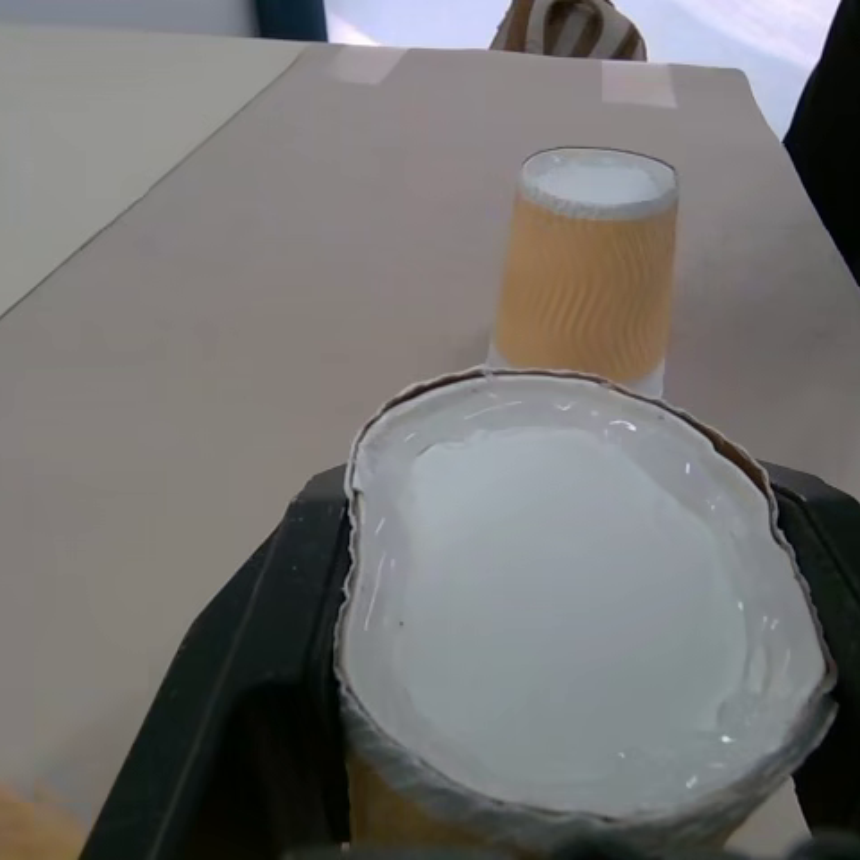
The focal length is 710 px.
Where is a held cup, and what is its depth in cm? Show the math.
Location: (586, 269)
Edge pixels: (505, 254), (670, 278)
Apparent size = √((670 - 505)² + (278 - 254)²) = 167 px
True size ≈ 5.1 cm
Distance = focal length · true size / apparent size = 710 · 5.1 / 167 = 21.7 cm
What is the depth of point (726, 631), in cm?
6.5
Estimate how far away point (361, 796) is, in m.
0.061
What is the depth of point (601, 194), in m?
0.196
